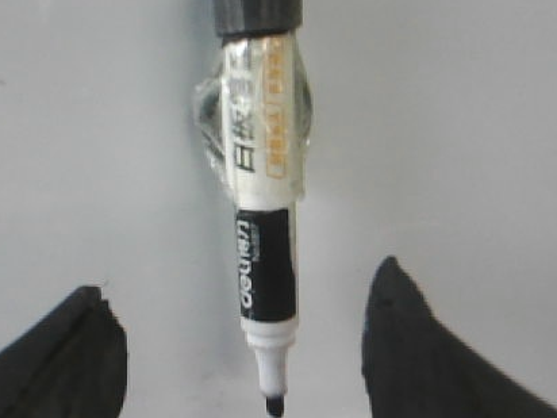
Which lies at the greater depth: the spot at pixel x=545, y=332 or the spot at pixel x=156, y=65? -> spot at pixel x=545, y=332
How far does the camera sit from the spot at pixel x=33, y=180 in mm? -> 165
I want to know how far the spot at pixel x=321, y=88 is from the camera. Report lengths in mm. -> 171
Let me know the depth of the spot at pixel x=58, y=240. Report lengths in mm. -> 171
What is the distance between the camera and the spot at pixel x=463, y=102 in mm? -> 180
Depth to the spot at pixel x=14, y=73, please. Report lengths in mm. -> 157
